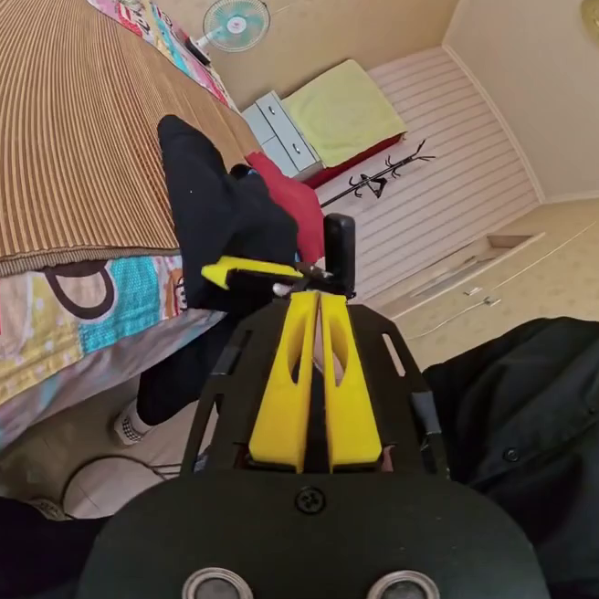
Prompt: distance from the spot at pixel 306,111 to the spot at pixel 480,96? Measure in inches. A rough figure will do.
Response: Measured in 3D, the distance from the spot at pixel 306,111 to the spot at pixel 480,96 is 84 inches.

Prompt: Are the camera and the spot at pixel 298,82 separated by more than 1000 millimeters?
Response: yes

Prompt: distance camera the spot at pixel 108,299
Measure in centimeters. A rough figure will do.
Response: In this image, the depth of the spot at pixel 108,299 is roughly 21 centimeters.

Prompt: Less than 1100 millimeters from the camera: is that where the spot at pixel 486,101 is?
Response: no

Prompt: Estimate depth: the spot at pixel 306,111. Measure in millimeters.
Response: The depth of the spot at pixel 306,111 is 2204 millimeters.

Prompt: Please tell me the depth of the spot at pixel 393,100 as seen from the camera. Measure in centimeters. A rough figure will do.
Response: The camera sees the spot at pixel 393,100 at a depth of 226 centimeters.

